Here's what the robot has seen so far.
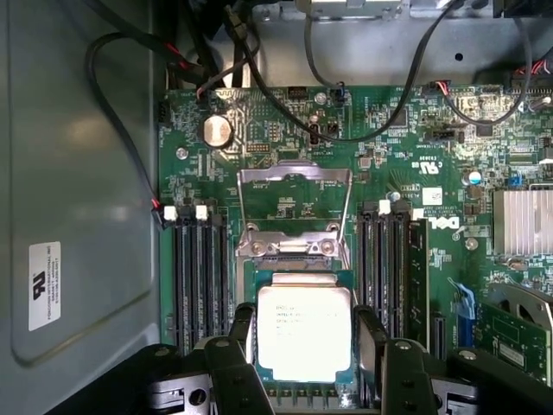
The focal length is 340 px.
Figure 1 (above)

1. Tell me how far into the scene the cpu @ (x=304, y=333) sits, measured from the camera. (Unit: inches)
Its depth is about 5.6 inches.
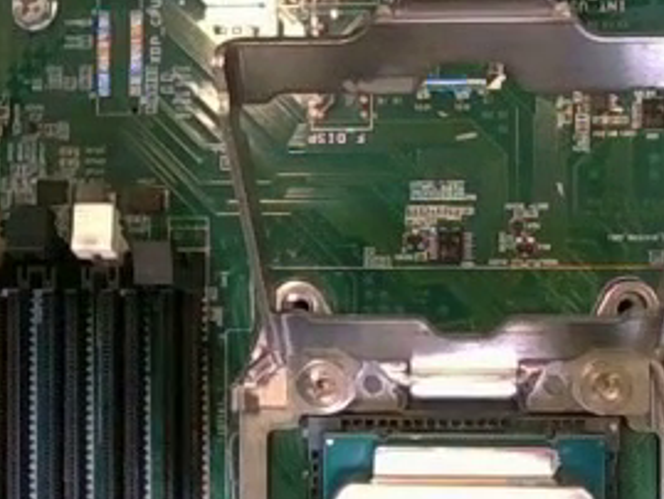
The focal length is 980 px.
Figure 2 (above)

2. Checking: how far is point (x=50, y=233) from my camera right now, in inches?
I'd say 6.1 inches.
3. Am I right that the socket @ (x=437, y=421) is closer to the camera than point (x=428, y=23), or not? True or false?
False
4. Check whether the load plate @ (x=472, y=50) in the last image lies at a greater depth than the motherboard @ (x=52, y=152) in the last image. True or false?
False
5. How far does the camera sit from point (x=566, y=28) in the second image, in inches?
It's 4.3 inches away.
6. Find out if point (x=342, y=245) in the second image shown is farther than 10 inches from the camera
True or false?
False
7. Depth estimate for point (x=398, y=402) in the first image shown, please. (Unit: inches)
2.9 inches, roughly.
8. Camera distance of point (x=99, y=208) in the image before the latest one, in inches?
Roughly 6.4 inches.
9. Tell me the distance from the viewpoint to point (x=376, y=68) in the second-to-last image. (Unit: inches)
The camera is 9.5 inches from point (x=376, y=68) in the second-to-last image.
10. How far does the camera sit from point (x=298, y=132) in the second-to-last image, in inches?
I'd estimate 9.1 inches.
